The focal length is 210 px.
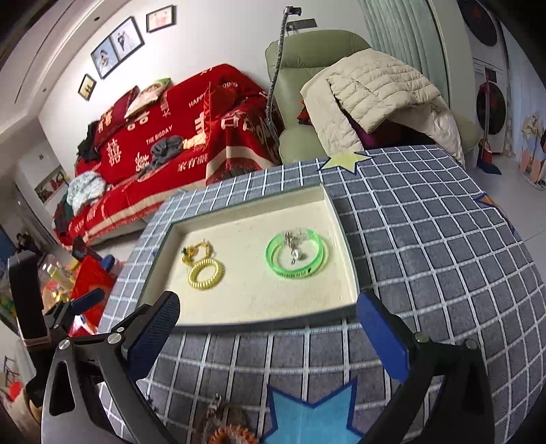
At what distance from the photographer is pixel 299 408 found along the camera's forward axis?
142mm

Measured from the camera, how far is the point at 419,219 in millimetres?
242

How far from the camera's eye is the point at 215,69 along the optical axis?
1.189 metres

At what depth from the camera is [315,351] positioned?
17.9 cm

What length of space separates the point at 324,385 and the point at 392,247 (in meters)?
0.180

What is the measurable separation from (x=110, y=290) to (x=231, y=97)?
1182 mm

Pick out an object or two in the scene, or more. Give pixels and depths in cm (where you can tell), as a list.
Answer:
- green bangle (295, 254)
- charm (194, 250): 33.5 cm
- cream tray (259, 307): 23.4 cm
- yellow coil hair tie (205, 269)

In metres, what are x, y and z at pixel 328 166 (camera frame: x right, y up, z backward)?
(0.127, 0.138, -0.408)

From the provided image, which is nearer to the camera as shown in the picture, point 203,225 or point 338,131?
point 203,225

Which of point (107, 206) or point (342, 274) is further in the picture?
point (107, 206)

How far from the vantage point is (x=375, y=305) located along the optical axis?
8.4 cm

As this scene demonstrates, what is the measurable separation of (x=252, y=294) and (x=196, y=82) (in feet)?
5.416

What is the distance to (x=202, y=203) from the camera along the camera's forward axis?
1.526ft

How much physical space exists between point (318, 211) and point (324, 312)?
7.13 inches

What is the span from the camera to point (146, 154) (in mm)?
1523

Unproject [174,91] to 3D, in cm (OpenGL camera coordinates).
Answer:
(-73.8, 113.3, -127.0)

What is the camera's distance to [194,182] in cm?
105.6
